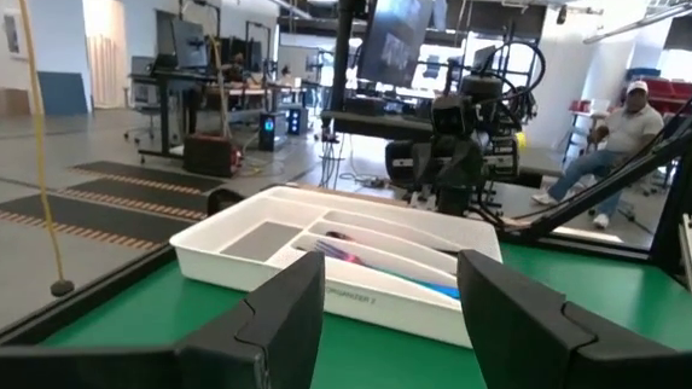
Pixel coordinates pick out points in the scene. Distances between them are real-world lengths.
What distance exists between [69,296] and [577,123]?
6.04 meters

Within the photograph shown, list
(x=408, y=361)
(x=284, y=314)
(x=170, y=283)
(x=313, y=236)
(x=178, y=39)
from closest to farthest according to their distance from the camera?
1. (x=284, y=314)
2. (x=408, y=361)
3. (x=170, y=283)
4. (x=313, y=236)
5. (x=178, y=39)

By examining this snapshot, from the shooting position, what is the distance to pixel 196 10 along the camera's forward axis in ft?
16.45

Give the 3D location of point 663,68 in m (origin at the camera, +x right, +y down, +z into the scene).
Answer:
(4.143, -1.645, 4.960)

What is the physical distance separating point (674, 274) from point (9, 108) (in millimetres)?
7046

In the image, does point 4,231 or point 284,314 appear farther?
point 4,231

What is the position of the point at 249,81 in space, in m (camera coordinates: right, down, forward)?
(-1.216, -1.422, 5.010)

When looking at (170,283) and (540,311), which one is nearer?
(540,311)

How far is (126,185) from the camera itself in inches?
135.58

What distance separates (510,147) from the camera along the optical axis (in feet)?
1.63

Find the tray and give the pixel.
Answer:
[332,254]

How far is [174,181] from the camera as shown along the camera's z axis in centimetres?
369.7

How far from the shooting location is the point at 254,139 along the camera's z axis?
5.23 metres

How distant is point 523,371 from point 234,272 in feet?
1.34

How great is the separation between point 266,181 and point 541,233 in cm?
332.3

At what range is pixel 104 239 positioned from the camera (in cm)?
242.2

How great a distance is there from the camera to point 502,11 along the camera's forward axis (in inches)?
207.56

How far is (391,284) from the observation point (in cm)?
44.5
